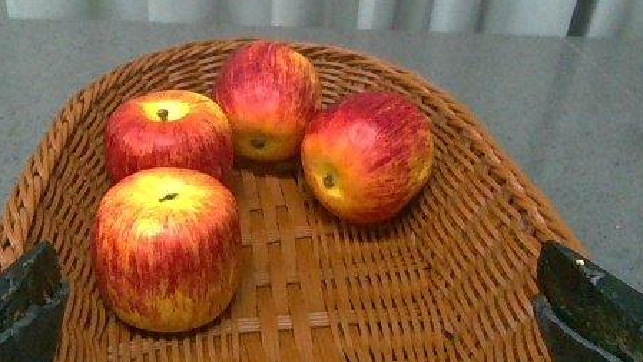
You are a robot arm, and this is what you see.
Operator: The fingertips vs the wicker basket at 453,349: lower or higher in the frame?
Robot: higher
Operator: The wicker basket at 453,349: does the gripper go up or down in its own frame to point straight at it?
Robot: down
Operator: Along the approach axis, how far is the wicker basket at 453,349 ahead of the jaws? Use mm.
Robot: 92 millimeters
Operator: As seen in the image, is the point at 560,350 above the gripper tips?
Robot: no
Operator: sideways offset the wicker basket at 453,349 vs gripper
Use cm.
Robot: right by 9 centimeters
